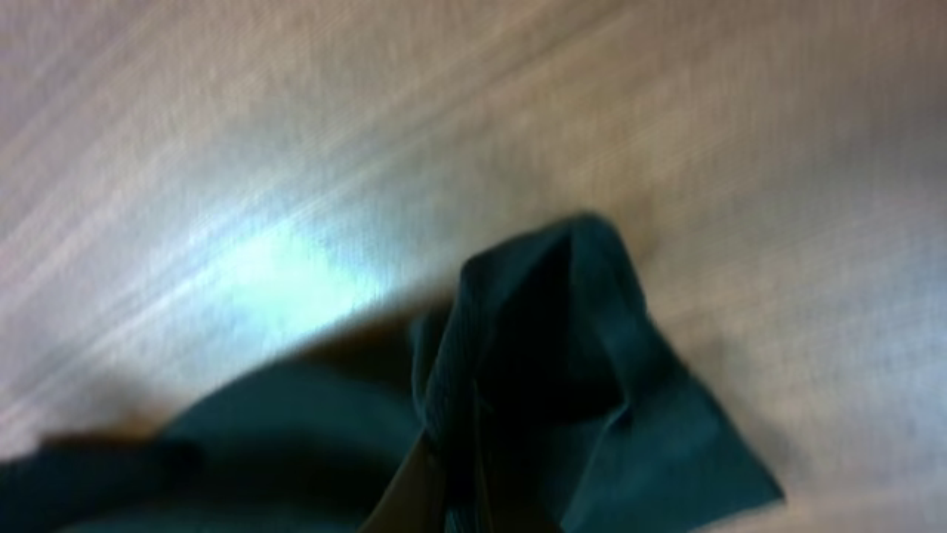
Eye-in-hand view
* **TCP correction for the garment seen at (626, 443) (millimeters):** right: 71 / down: 92
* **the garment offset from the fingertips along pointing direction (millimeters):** 93
